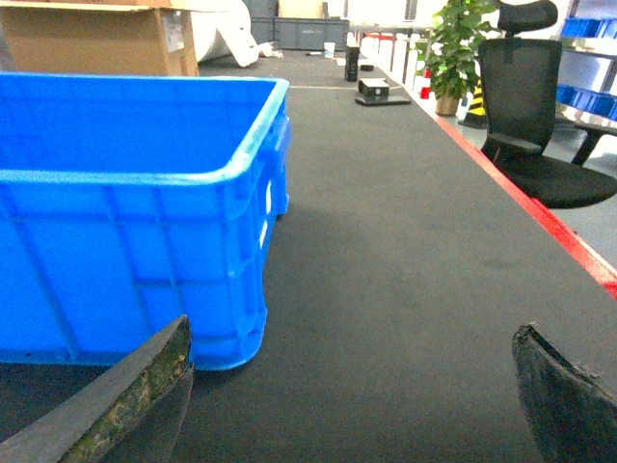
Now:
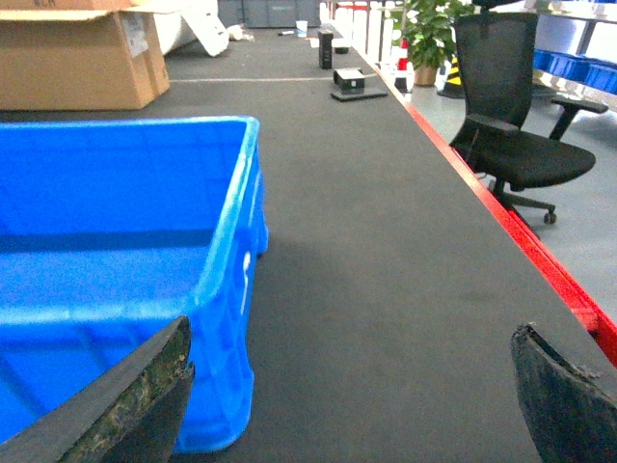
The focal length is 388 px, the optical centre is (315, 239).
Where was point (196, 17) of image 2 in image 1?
[230, 30]
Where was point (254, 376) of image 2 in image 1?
[267, 313]
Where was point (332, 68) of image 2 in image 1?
[357, 79]
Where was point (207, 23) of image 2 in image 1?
[240, 37]
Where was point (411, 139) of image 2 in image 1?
[433, 138]
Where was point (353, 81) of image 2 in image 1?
[377, 89]
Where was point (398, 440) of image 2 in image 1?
[414, 378]
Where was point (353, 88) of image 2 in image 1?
[377, 95]
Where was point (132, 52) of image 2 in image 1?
[169, 48]
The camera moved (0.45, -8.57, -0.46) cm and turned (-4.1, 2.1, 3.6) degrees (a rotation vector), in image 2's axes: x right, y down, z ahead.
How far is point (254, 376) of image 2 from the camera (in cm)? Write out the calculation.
In image 1: (267, 313)
Lens distortion: small
With the camera's turn undone = (267, 313) rotated by (4.1, -2.1, -3.6) degrees = (257, 288)
Parallax in y = 288 - 376 = -88 px
Pixels from centre = 288 - 239 = 49 px
Depth = (focal length * move down - pixels from centre * move ahead) / parallax = (388 * (-8.57) - 49 * (-0.46)) / (-88) = (-3325.16 - (-22.54)) / (-88) = -3302.62 / (-88) = 37.5 cm
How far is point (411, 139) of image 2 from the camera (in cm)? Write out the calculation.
In image 1: (433, 138)
Lens distortion: small
With the camera's turn undone = (433, 138) rotated by (4.1, -2.1, -3.6) degrees = (413, 102)
Parallax in y = 102 - 139 = -37 px
Pixels from centre = 102 - 239 = -137 px
Depth = (focal length * move down - pixels from centre * move ahead) / parallax = (388 * (-8.57) - (-137) * (-0.46)) / (-37) = (-3325.16 - 63.02) / (-37) = -3388.18 / (-37) = 91.6 cm
